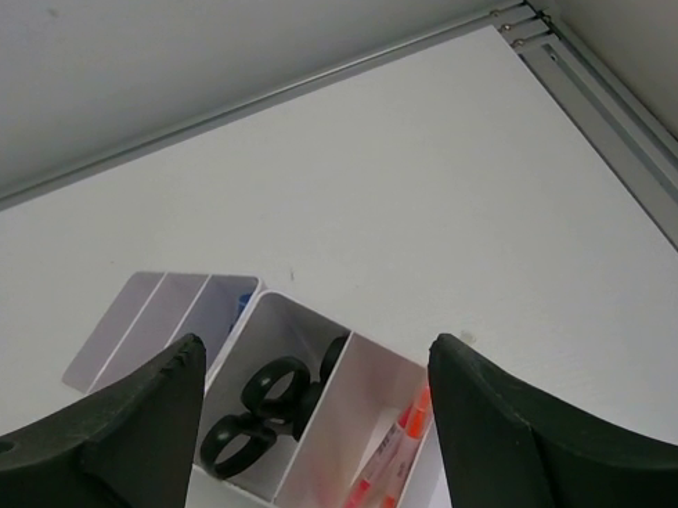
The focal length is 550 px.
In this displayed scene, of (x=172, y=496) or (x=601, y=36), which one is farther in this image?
(x=601, y=36)

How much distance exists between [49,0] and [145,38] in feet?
0.302

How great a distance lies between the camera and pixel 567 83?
51.4 centimetres

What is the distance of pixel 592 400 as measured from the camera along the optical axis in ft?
1.133

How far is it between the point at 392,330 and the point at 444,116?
0.729 ft

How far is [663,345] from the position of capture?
0.355m

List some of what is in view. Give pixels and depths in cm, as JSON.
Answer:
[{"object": "white organiser", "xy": [289, 496], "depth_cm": 25.3}]

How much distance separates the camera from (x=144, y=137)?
0.622 metres

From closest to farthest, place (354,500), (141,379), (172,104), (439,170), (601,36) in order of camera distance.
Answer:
(141,379) → (354,500) → (439,170) → (601,36) → (172,104)

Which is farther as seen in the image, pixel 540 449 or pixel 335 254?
pixel 335 254

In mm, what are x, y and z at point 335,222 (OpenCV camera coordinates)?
(-3, -27, 470)

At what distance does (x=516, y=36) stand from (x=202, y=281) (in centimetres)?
43.1

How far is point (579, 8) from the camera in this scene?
0.575m

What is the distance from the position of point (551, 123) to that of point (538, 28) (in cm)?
15.5

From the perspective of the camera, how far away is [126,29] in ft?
1.790

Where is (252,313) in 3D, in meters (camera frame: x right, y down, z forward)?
(-0.045, 0.031, 0.279)

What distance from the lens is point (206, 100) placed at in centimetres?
62.6

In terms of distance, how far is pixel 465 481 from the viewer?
0.372 ft
